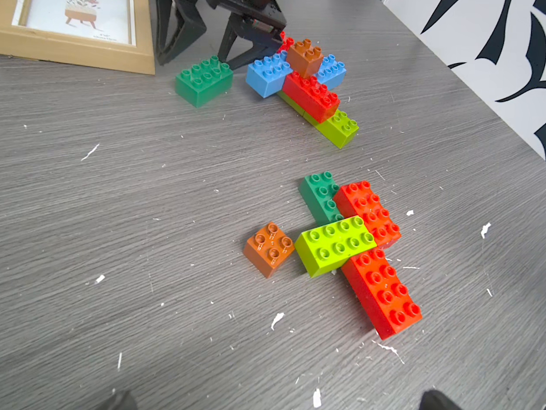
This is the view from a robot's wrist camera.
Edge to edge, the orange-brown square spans 0.037 meters.
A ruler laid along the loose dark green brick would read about 0.067 meters.
